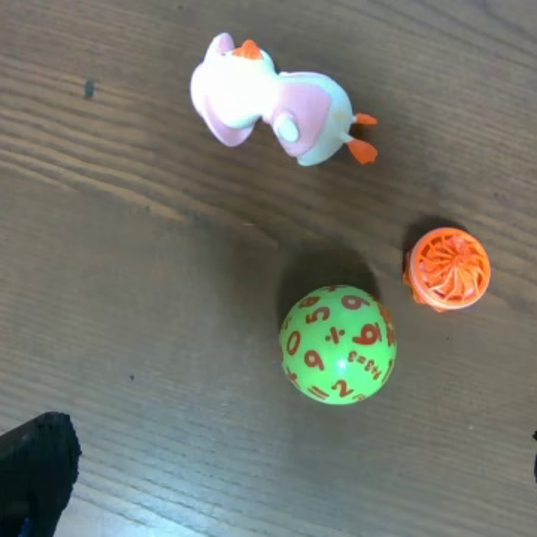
how much do we shift the wrist sideways to center the fingers on the green numbered ball near (336,337) Answer: 2.0 cm to the right
Teleop check — nudging the hand 6.8 cm forward, would it still be short of the green numbered ball near (336,337)? Write 1 for yes and 0 for no. Answer: 1
